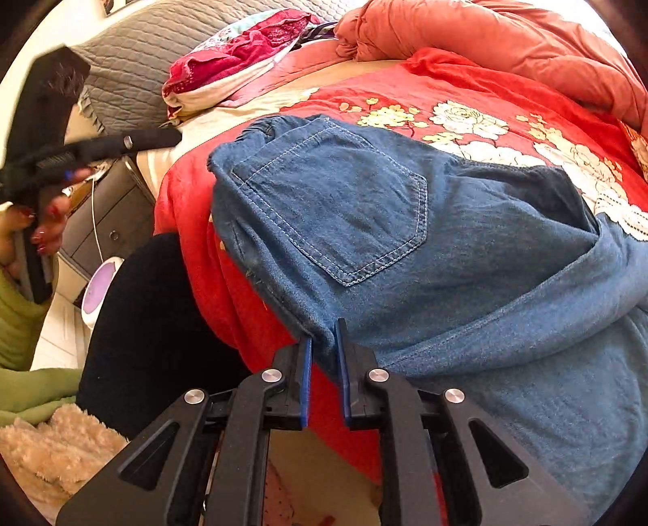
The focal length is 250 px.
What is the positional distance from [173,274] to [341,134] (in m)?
0.190

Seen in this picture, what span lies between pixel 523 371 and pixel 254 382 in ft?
0.402

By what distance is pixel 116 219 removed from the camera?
0.615 meters

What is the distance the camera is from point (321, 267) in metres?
0.130

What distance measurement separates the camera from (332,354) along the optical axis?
0.344ft

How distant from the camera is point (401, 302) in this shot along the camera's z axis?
118 millimetres

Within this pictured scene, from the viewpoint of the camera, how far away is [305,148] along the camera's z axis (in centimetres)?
16.4

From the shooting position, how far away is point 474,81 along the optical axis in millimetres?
331

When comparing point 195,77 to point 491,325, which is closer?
point 491,325

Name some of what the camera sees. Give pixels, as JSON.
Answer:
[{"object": "bunched salmon duvet", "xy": [506, 45]}, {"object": "grey pillow", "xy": [134, 73]}, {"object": "grey nightstand", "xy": [105, 219]}, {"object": "red flowered blanket", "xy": [506, 93]}]

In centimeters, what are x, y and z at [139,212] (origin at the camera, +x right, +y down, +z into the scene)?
(-61.6, -18.2, 66.3)

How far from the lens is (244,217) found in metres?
0.136

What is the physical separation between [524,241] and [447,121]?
24.9 centimetres

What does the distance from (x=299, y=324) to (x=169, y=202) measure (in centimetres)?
22.2

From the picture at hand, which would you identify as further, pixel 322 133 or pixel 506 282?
pixel 322 133

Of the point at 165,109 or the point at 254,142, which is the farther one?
the point at 165,109

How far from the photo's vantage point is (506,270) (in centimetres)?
10.7

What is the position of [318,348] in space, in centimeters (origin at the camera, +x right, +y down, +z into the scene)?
(-0.2, 3.7, 10.6)
